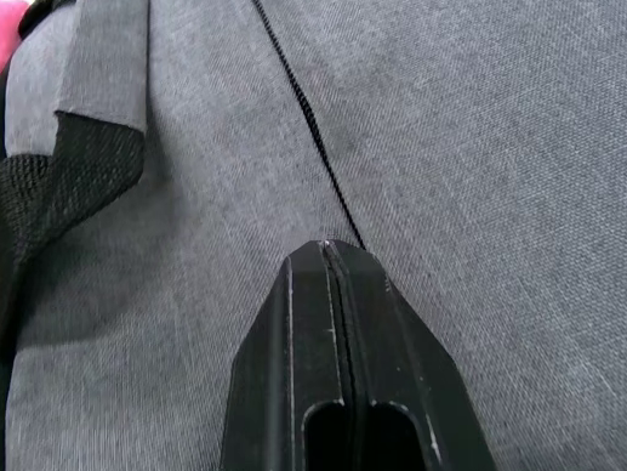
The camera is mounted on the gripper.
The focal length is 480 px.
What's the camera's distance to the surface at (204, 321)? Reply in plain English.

The surface at (204, 321) appears at a camera distance of 3.9 inches.

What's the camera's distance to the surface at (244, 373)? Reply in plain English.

The surface at (244, 373) appears at a camera distance of 2.6 inches.

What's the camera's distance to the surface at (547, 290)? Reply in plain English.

The surface at (547, 290) appears at a camera distance of 3.5 inches.

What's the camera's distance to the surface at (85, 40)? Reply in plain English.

The surface at (85, 40) appears at a camera distance of 4.9 inches.

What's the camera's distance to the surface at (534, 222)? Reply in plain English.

The surface at (534, 222) appears at a camera distance of 3.6 inches.

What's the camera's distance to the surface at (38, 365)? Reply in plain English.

The surface at (38, 365) appears at a camera distance of 3.9 inches.

